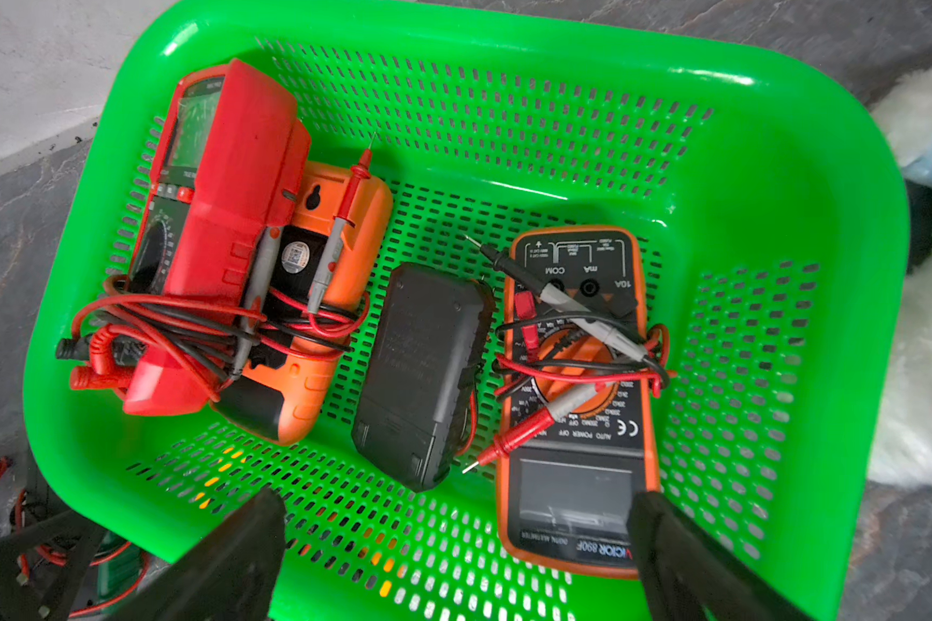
Pushing the red meter near <226, 172> over toward the Victor multimeter near <570, 478>: right or left, camera view?
right

Which would be the incorrect pick if the instruction was 'take the one on the left in this view', the Victor multimeter near <570, 478> or the red meter near <226, 172>?
the Victor multimeter

